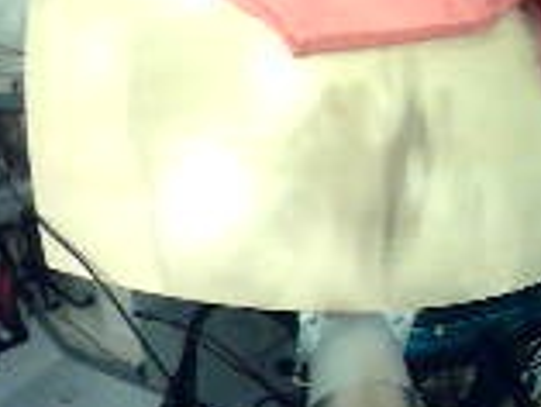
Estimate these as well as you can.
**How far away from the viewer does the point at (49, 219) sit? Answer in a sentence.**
Seen from the camera, the point at (49, 219) lies at a depth of 275 millimeters.

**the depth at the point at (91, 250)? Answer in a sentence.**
From the viewpoint of this photo, the point at (91, 250) is 275 millimeters away.

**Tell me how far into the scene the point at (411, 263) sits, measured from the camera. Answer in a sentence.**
Measured from the camera, the point at (411, 263) is 239 millimeters away.

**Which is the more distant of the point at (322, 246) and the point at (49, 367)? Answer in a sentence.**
Comparing the point at (49, 367) and the point at (322, 246), the more distant object is the point at (49, 367).

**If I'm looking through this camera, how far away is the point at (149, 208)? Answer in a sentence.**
Relative to the camera, the point at (149, 208) sits at a depth of 252 millimeters.

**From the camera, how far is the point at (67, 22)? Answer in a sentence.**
The point at (67, 22) lies at roughly 207 millimeters from the camera.

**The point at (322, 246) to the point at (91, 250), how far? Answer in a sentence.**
The distance of the point at (322, 246) from the point at (91, 250) is about 275 millimeters.

